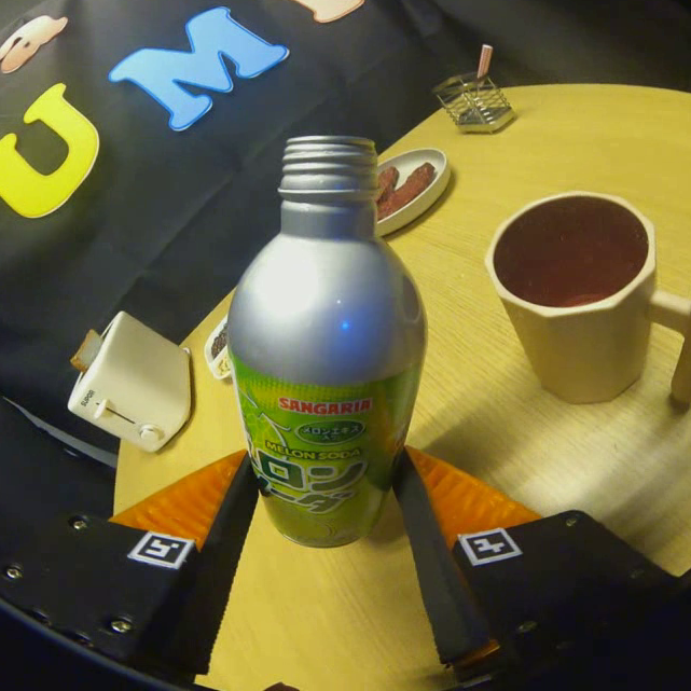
<question>Does the silver bottle lie farther from the camera than the cup, or closer to it?
A: closer
B: farther</question>
<answer>A</answer>
<question>To bring the cup to the silver bottle, should the robot move it toward the left or the right side of the image?
A: right
B: left</question>
<answer>B</answer>
<question>Based on the image, is the silver bottle less than 7 cm across?
A: Yes
B: No</question>
<answer>A</answer>
